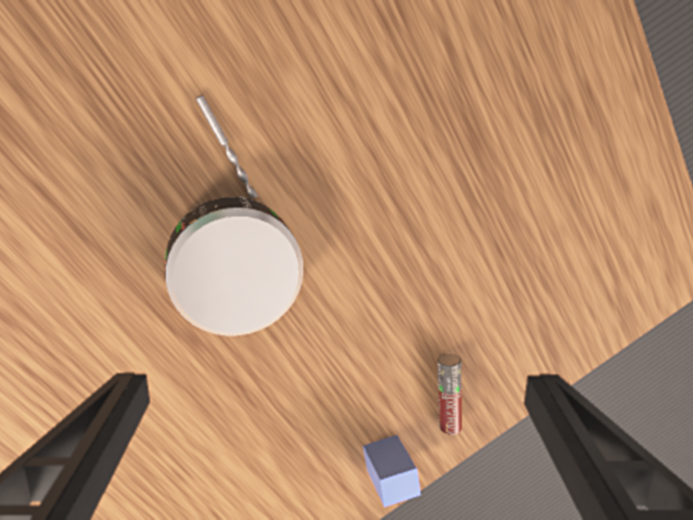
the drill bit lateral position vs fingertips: 0.068 metres left
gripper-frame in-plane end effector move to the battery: 0.090 metres right / 0.202 metres down
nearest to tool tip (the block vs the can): The can
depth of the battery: 0.464 metres
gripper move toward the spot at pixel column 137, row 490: 0.146 metres left / 0.258 metres down / 0.263 metres forward
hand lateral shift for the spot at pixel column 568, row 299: 0.189 metres right
